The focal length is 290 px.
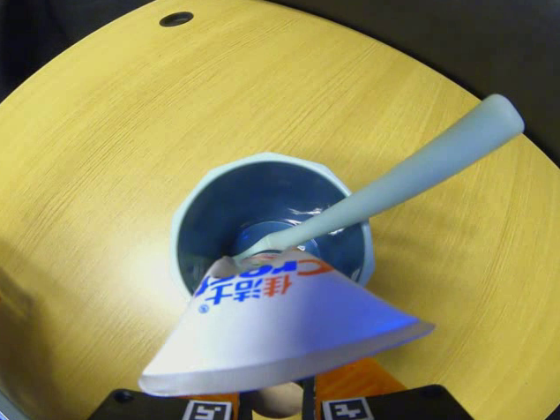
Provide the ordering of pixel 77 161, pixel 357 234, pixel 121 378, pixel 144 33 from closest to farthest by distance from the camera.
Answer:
pixel 357 234 < pixel 121 378 < pixel 77 161 < pixel 144 33

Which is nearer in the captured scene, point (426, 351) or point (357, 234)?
point (357, 234)

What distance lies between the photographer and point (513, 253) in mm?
227

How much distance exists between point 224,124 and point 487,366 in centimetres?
38.8

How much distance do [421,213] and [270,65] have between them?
24.7cm

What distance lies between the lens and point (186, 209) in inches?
4.36

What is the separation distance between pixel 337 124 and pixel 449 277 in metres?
0.20

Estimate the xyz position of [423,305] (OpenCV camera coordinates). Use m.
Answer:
(0.125, 0.095, 0.211)

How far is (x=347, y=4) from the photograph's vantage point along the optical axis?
0.964 ft

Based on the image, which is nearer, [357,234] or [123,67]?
[357,234]

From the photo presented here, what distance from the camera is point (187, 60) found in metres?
0.29

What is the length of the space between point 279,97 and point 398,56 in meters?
0.21

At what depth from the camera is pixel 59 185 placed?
0.23m

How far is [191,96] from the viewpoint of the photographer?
271 millimetres

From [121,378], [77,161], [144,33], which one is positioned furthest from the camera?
[144,33]

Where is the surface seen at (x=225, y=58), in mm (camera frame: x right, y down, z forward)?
(-66, -208, 294)

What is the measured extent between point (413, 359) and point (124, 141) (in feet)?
1.18

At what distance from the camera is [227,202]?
14.1cm

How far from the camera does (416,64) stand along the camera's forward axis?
315 mm

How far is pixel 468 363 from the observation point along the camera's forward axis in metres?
0.19

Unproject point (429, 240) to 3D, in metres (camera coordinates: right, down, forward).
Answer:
(0.135, 0.032, 0.231)

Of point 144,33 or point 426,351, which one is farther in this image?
point 144,33
